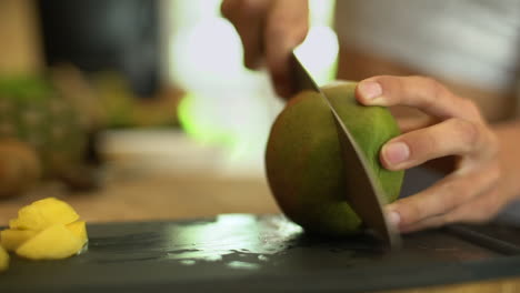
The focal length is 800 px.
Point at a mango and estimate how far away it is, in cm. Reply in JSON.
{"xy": [322, 159], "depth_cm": 53.8}
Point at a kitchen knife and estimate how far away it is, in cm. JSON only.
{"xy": [353, 168], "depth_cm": 51.2}
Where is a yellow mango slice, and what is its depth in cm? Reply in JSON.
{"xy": [43, 214], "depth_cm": 50.4}
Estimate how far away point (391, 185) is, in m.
0.545
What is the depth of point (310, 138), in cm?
54.2
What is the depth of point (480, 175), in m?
0.621
